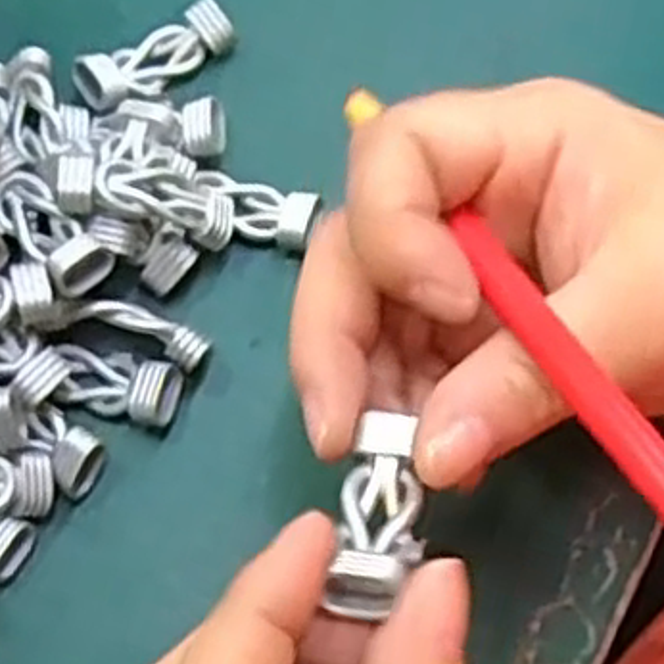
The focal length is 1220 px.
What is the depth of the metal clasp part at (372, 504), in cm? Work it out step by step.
Edge pixels: (400, 413), (364, 622)
Actual size ≈ 3.9 cm
Size in the image = √((400 - 364)² + (622 - 413)²) = 212 px
Distance = focal length · actual size / size in the image = 1220 · 3.9 / 212 = 22.4 cm
